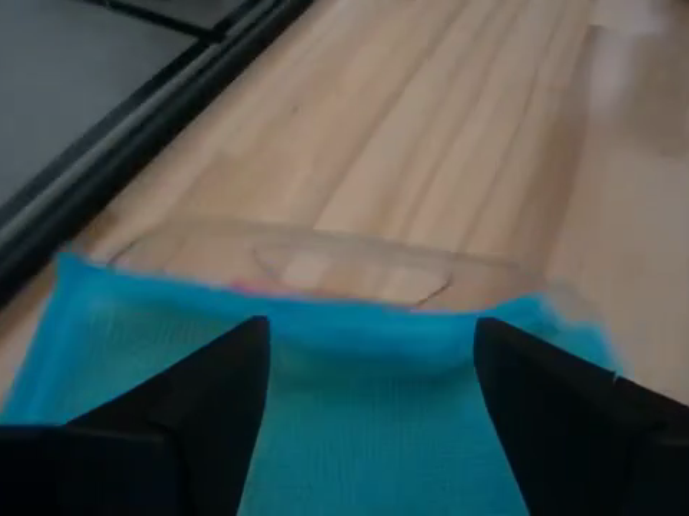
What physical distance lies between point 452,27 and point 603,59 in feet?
0.435

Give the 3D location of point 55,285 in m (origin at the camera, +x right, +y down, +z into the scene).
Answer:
(-0.167, 0.016, 0.265)

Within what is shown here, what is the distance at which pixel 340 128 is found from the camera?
0.348m

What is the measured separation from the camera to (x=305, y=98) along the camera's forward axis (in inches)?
14.44

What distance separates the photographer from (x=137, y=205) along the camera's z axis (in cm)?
30.2

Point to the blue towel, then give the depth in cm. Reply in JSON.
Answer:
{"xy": [365, 394], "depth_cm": 22.3}

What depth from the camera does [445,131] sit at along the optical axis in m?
0.348

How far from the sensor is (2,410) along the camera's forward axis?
0.224 meters

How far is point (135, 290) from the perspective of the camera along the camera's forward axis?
0.261 metres

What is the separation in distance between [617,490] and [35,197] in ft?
1.079

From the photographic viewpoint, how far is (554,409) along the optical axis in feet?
0.250

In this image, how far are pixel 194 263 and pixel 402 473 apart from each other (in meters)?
0.165

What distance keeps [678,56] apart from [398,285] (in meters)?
0.346

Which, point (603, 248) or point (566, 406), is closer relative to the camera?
point (566, 406)

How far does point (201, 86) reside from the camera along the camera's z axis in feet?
1.173

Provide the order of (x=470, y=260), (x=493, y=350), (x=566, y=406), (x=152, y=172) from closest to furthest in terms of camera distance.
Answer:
(x=566, y=406) < (x=493, y=350) < (x=470, y=260) < (x=152, y=172)

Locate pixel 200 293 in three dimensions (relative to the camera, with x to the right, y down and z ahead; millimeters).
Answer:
(-81, 20, 260)

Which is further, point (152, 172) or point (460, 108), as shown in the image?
point (460, 108)
